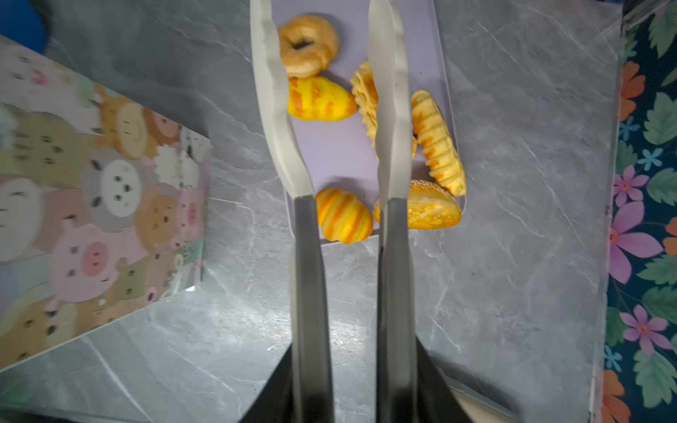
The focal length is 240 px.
Prompt: I need to know which of the round striped bun at pixel (344, 216) and the lilac tray at pixel (335, 144) is closer to the gripper fingertips.
Response: The round striped bun.

Prompt: How far above or below the gripper's pointing line does the long brown loaf at pixel (431, 131) sit in the in-hand camera? Roughly is fine.
Response: 0.03 m up.

Prompt: Whether the long brown loaf at pixel (431, 131) is to the gripper's right.
Response: Yes.

Prompt: Along the direction of approach, how far does the long brown loaf at pixel (431, 131) lie ahead of the tips? Roughly is fine.
Response: ~0.25 m.

